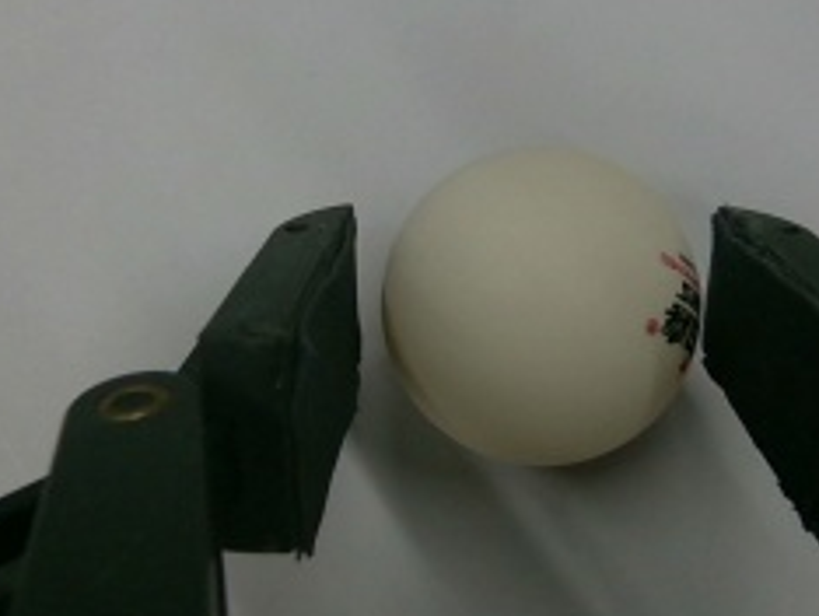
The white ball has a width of 3.4 centimetres.
